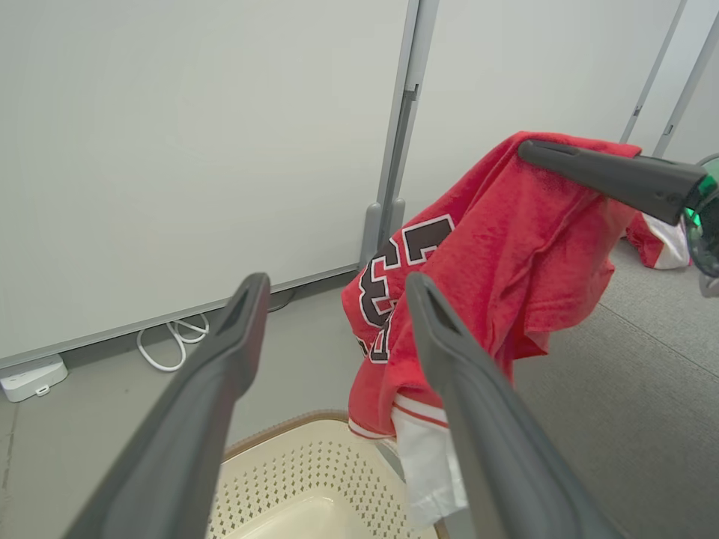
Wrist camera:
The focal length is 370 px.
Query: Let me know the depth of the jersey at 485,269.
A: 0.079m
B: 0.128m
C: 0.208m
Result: C: 0.208m
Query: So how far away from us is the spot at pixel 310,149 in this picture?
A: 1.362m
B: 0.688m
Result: B: 0.688m
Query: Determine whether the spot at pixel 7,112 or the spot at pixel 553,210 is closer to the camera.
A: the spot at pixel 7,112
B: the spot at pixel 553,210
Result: B: the spot at pixel 553,210
